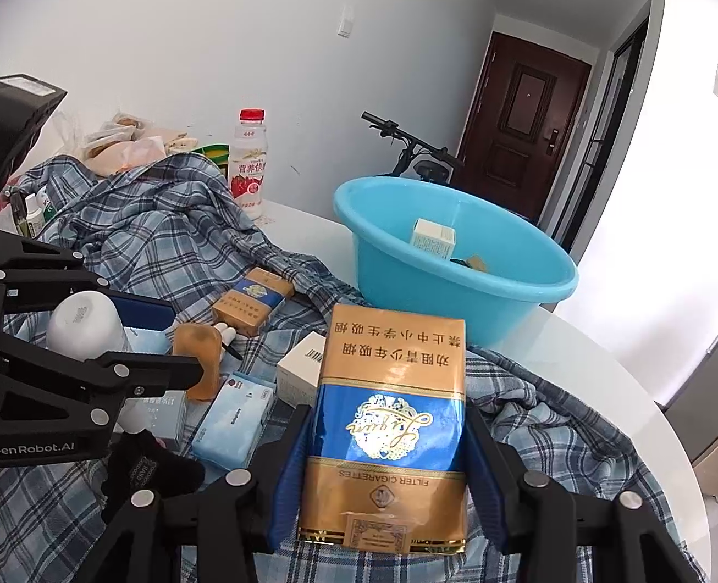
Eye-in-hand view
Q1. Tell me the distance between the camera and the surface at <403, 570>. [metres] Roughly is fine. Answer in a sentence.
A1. The camera depth at the surface at <403, 570> is 0.16 metres.

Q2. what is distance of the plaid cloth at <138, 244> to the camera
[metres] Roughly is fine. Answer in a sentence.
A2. Relative to the camera, the plaid cloth at <138, 244> sits at a depth of 0.35 metres.

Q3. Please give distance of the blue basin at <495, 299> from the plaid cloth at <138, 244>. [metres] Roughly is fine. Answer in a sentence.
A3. The blue basin at <495, 299> and the plaid cloth at <138, 244> sit about 0.41 metres from each other.

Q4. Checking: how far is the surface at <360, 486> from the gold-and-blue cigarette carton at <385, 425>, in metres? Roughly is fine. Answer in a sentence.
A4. The distance separating the surface at <360, 486> and the gold-and-blue cigarette carton at <385, 425> is roughly 0.02 metres.

